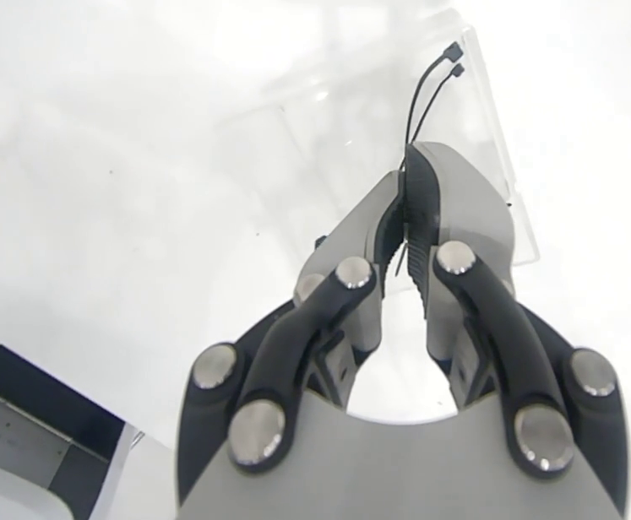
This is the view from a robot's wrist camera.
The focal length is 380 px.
less depth (point (x=279, y=376) vs point (x=184, y=371)) = point (x=279, y=376)
viewer distance to point (x=214, y=213) = 21cm
point (x=93, y=116) farther than point (x=572, y=197) by = 4cm
sensor-to-point (x=262, y=192) distance = 20cm
point (x=399, y=188) range from camera = 10cm
direct distance point (x=572, y=197)–point (x=399, y=188) = 11cm
point (x=262, y=192) ↔ point (x=93, y=116) distance = 8cm
